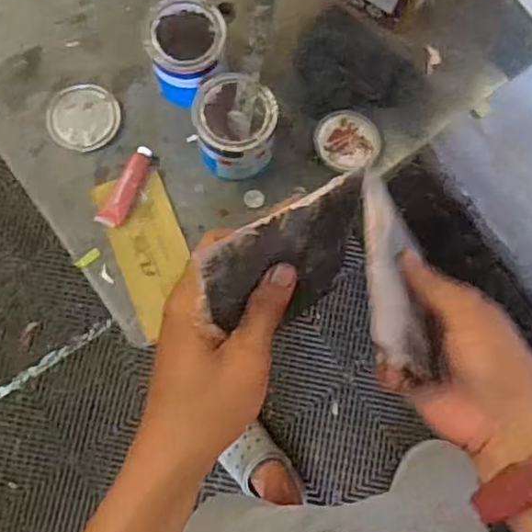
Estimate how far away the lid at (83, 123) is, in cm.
89.0
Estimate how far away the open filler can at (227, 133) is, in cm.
84.0
